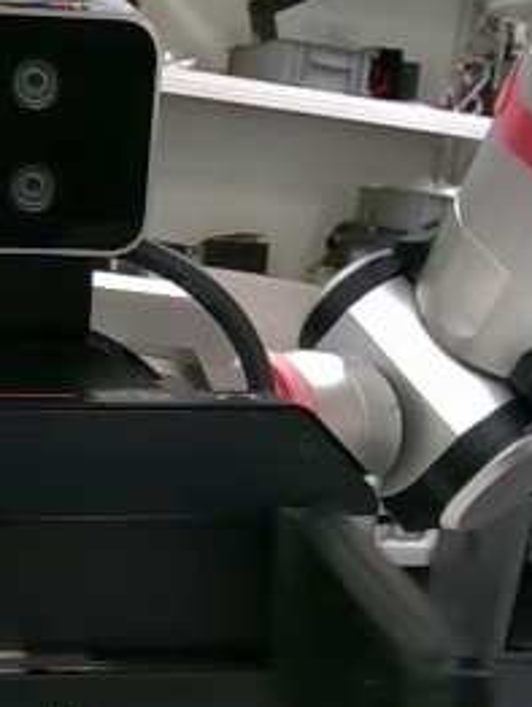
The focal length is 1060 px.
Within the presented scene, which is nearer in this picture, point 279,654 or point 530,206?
point 279,654

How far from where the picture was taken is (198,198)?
3123 mm

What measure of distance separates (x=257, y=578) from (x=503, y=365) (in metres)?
0.265

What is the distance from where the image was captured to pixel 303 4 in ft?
9.752

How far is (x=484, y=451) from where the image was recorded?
1.342 feet

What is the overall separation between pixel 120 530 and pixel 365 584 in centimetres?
4.1

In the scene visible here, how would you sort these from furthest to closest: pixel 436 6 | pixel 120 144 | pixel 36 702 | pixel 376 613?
pixel 436 6 → pixel 120 144 → pixel 36 702 → pixel 376 613

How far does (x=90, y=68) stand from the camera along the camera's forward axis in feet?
0.615

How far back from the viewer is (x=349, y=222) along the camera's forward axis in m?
3.336

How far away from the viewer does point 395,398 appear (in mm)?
427

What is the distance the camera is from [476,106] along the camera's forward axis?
3.111 meters

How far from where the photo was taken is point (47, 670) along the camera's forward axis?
159 millimetres

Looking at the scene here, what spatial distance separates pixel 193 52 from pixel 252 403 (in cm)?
283.9

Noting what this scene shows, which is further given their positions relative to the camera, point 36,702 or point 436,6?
point 436,6

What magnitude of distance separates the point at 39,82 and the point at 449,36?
3.174 meters

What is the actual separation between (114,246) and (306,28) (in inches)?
115.83

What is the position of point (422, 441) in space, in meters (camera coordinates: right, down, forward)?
(0.059, 0.035, 0.419)

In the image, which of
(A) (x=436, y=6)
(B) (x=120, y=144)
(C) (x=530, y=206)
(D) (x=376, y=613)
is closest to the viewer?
(D) (x=376, y=613)

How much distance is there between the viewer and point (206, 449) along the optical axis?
166 millimetres

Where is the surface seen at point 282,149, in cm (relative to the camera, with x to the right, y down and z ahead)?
(3.9, -59.2, 319.9)

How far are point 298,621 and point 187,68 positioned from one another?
2718 mm

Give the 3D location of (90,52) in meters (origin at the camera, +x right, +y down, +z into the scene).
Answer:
(-0.031, -0.052, 0.186)

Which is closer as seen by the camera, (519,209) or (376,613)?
(376,613)
